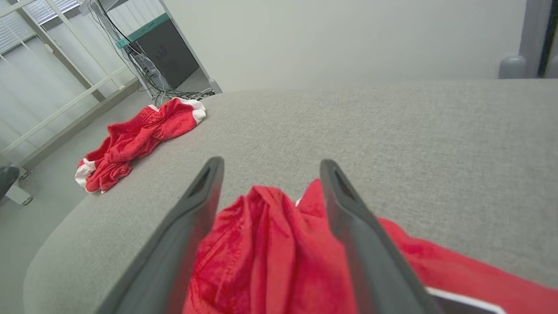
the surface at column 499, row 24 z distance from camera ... 40.7 cm
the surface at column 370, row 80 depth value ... 63.0 cm
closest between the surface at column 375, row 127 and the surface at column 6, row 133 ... The surface at column 375, row 127
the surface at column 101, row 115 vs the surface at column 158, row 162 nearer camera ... The surface at column 158, row 162
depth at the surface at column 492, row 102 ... 22.6 cm
